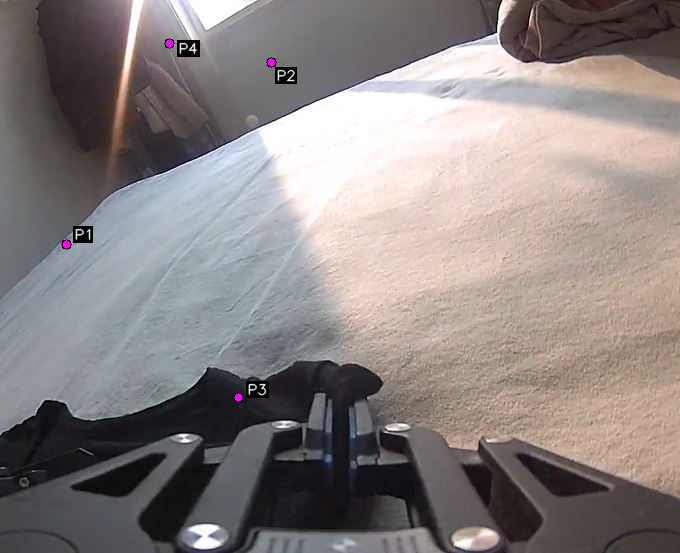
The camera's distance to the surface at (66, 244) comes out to 1.29 m.
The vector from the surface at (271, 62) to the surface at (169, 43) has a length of 0.59 m.
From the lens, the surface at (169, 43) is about 2.15 m away.
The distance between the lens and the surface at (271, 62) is 2.17 m.
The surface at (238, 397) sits 0.21 m from the camera.
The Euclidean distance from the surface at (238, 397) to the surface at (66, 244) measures 1.37 m.
